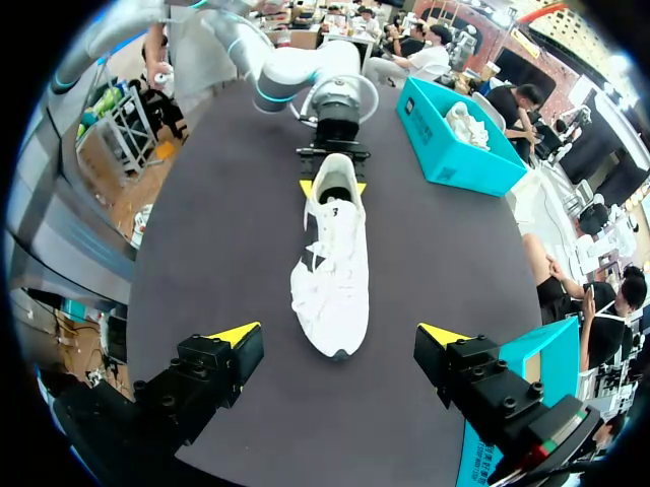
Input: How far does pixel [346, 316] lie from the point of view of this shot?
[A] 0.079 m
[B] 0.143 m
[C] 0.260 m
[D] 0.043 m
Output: [C]
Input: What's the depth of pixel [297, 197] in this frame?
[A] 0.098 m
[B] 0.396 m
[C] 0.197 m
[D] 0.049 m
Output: [B]
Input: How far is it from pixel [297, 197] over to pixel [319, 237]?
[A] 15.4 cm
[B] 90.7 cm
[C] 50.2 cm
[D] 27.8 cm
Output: [A]
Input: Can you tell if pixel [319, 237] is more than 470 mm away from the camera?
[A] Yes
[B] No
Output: [B]
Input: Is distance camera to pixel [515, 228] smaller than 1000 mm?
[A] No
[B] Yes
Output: [B]
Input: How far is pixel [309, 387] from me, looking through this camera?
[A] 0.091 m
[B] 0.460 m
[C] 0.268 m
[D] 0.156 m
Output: [C]
